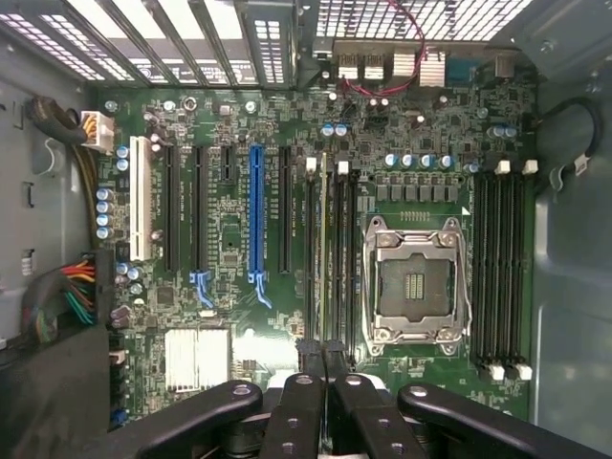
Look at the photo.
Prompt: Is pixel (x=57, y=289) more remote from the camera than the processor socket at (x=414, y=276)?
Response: no

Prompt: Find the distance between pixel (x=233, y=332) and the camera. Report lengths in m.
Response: 0.276m

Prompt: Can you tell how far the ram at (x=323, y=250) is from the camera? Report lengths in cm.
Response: 27.1cm

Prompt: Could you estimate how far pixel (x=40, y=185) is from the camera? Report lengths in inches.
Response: 8.8in

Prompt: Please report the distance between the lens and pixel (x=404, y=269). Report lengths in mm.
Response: 276mm

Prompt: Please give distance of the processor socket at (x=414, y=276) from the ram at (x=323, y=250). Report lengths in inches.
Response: 2.8in

